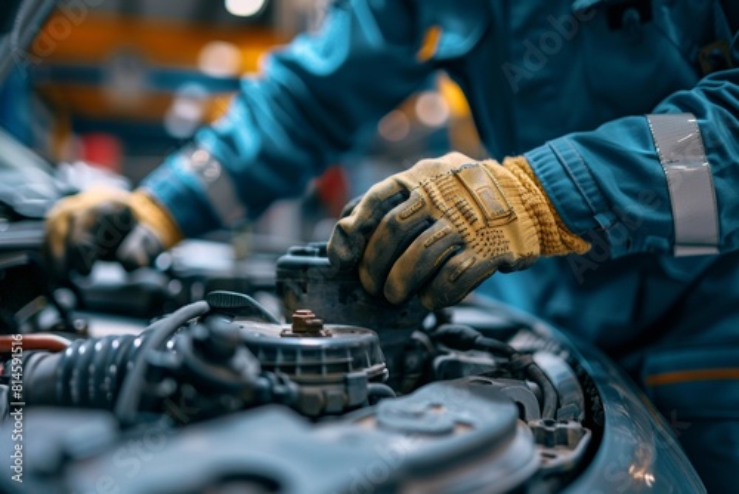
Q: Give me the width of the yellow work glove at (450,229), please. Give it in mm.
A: About 113 mm
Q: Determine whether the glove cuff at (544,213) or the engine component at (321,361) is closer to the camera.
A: The engine component
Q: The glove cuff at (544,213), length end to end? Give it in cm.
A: About 9 cm
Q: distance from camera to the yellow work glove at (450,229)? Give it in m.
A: About 0.81 m
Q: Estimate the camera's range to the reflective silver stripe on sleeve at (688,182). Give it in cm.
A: About 85 cm
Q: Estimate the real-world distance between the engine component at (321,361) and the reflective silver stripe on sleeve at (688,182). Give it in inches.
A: About 14 in
